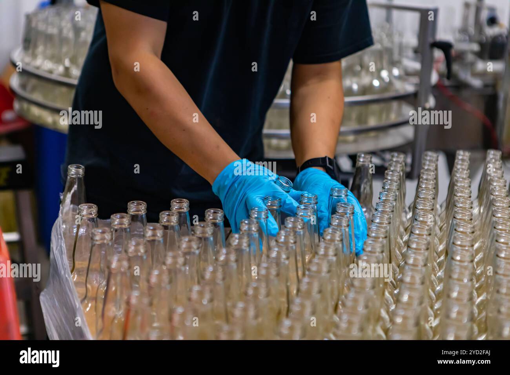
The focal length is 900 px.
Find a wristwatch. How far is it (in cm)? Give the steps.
Pixel: (323, 164)
Endpoints: (302, 164), (339, 169)
Span in the image = sqrt((339 - 302)**2 + (169 - 164)**2) = 37 px
Real span ~ 6.2 cm
Depth = focal length * real span / span in the image = 900 * 6.2 / 37 = 150.8 cm
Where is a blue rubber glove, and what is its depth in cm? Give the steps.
Pixel: (322, 192)
Endpoints: (301, 173), (365, 238)
Span in the image = sqrt((365 - 301)**2 + (238 - 173)**2) = 91 px
Real span ~ 13.6 cm
Depth = focal length * real span / span in the image = 900 * 13.6 / 91 = 134.5 cm
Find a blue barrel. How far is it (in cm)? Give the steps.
Pixel: (48, 178)
Endpoints: (48, 252), (50, 130)
Span in the image = sqrt((50 - 48)**2 + (252 - 130)**2) = 122 px
Real span ~ 33.4 cm
Depth = focal length * real span / span in the image = 900 * 33.4 / 122 = 246.4 cm
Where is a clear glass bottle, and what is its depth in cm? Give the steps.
Pixel: (95, 274)
Endpoints: (90, 334), (103, 227)
Span in the image = sqrt((103 - 90)**2 + (334 - 227)**2) = 108 px
Real span ~ 13.6 cm
Depth = focal length * real span / span in the image = 900 * 13.6 / 108 = 113.3 cm
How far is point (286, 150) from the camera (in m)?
2.005
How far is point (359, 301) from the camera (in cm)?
101.0
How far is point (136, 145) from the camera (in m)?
1.534
